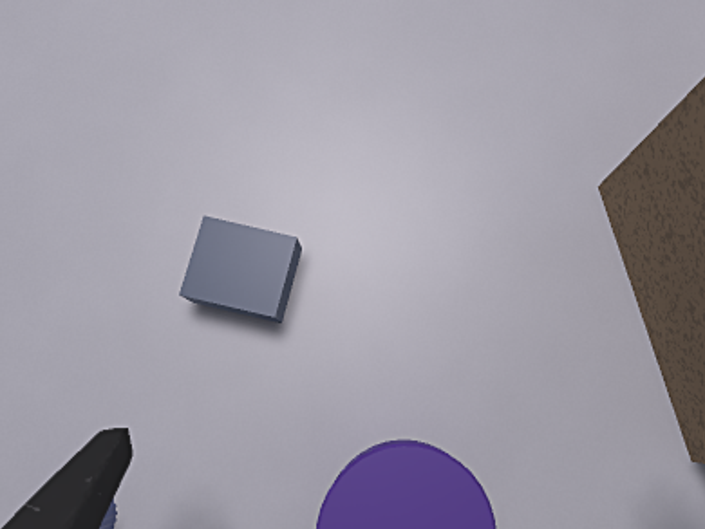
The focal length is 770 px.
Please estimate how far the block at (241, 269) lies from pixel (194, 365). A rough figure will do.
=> 3 cm
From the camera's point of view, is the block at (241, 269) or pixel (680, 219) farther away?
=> the block at (241, 269)
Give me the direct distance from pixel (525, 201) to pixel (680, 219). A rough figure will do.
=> 6 cm
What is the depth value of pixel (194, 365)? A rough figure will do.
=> 21 cm
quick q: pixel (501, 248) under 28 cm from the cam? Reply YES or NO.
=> YES
